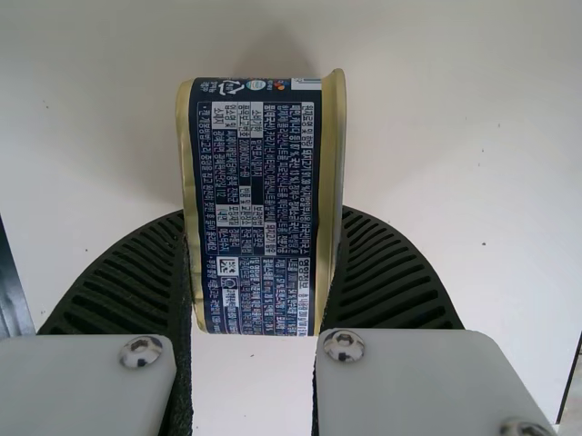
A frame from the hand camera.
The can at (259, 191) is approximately 0.05 m in width.
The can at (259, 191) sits 0.10 m from the camera.
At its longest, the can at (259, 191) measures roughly 0.08 m.
